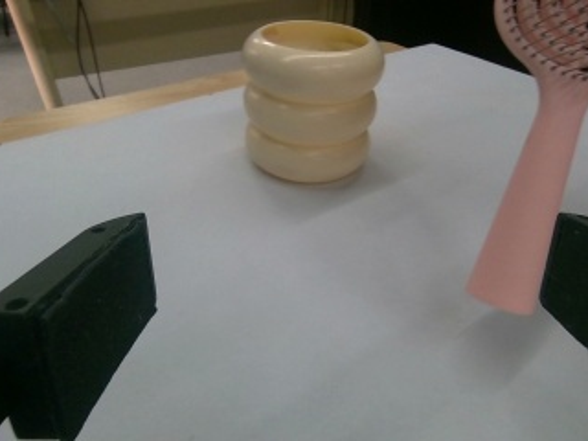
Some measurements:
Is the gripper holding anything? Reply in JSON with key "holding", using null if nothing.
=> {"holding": null}
Where along the depth axis is the point at (430,79), counting from the camera? Give it in centimeters. No need to be exact.
=> The scene depth at the point at (430,79) is 51 cm.
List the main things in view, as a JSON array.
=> ["cream ringed cup-like object", "pink hairbrush", "white table surface", "dark gripper fingers"]
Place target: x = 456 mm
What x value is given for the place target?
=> The place target's x value is 456 mm.
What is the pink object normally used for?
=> Brushing hair
The point at (313,79) and the point at (478,419): which is further from the camera?
=> Measured from the camera, the farther of the point at (313,79) and the point at (478,419) is the point at (313,79).
how much farther is the cup at (311,101) compared to the handle at (530,201)
Give it in centimeters. No need to be exact.
=> Compared with the handle at (530,201), the cup at (311,101) is farther from the lens by 9 cm.
